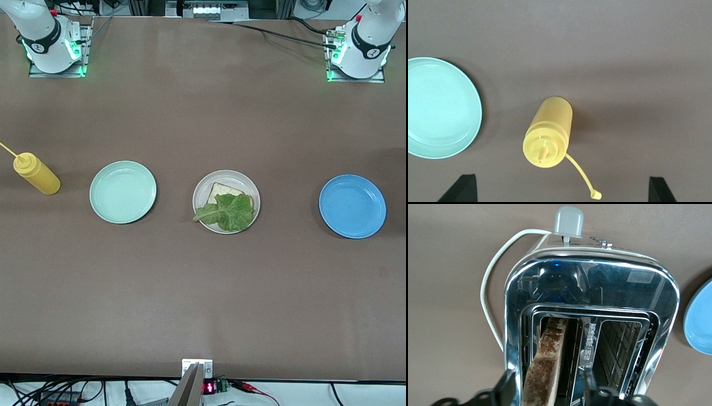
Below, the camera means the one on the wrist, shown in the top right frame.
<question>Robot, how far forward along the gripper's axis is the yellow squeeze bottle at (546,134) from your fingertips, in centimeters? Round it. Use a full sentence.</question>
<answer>Counting only the direction the gripper points, the yellow squeeze bottle at (546,134) is ahead of the jaw tips by 23 cm.</answer>
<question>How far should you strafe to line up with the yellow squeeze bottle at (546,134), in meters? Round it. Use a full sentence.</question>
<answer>The TCP must translate sideways to align with the yellow squeeze bottle at (546,134), by 0.04 m to the left.</answer>
